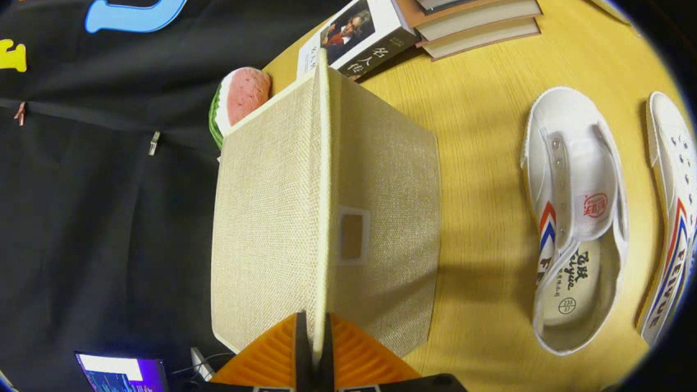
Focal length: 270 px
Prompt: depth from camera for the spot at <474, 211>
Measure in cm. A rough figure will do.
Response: 27

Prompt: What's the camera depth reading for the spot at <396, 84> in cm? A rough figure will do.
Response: 36

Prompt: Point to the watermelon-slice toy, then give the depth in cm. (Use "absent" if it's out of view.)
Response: <243, 98>, 53 cm

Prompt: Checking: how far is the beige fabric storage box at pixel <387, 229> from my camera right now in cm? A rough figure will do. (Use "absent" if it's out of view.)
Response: 19

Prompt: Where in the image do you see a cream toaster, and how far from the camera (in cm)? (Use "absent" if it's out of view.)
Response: absent

